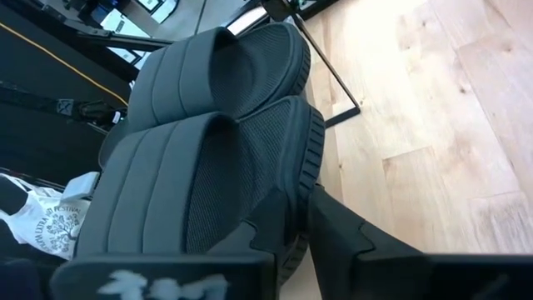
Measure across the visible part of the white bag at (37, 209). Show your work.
Physical size ≈ 23.3 cm
Endpoints: (27, 242), (45, 188)
Size in pixels = √((45 - 27)² + (242 - 188)²) = 57 px
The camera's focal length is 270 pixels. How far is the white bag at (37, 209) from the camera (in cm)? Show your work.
Distance from the camera = focal length × physical size / size in pixels = 270 × 23.3 / 57 = 110.4 cm
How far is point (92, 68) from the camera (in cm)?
221.1
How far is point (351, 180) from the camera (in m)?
0.29
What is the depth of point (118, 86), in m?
2.35
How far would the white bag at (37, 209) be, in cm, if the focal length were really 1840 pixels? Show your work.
Distance from the camera = focal length × physical size / size in pixels = 1840 × 23.3 / 57 = 752.1 cm
